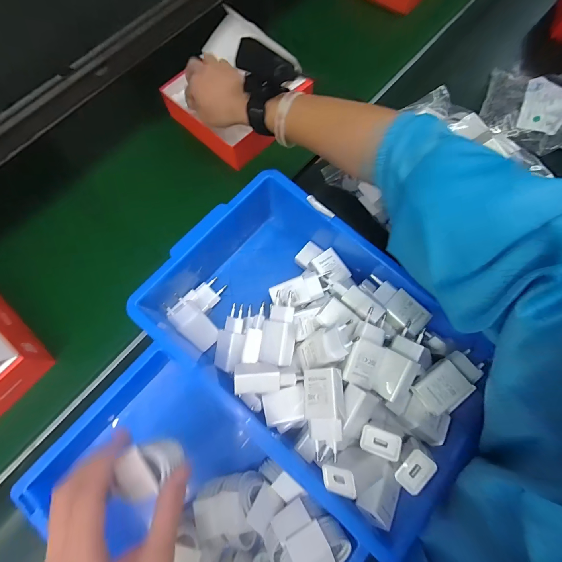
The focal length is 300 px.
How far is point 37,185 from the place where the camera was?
535mm

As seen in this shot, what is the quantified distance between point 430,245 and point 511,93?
476 mm

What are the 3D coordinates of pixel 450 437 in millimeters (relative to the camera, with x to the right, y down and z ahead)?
(176, 163, 304)

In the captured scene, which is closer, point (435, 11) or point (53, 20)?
point (435, 11)

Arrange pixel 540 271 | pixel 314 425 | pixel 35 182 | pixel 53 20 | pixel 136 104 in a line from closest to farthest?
1. pixel 540 271
2. pixel 314 425
3. pixel 35 182
4. pixel 136 104
5. pixel 53 20

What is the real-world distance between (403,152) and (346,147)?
0.292ft

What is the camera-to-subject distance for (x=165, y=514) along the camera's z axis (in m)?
0.206

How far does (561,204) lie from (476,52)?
59.8 cm

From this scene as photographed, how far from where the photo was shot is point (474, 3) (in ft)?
1.953

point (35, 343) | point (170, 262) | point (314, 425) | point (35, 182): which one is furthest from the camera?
point (35, 182)

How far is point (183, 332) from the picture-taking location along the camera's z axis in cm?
36.3

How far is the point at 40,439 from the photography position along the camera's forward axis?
36.9 cm

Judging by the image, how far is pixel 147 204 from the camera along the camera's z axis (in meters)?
0.535

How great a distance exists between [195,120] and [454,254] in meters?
0.436

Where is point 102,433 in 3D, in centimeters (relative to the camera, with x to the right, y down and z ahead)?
(-21.5, 18.5, 35.2)

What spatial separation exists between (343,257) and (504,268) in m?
0.210

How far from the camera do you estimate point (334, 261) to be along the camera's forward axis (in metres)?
0.385

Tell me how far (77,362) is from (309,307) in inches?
13.19

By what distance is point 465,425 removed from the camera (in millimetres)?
309

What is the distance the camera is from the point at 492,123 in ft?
1.645

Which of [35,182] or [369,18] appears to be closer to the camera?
[35,182]

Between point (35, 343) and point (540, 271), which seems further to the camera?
point (35, 343)

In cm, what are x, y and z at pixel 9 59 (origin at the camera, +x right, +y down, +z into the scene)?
(-73.8, -60.3, 81.5)
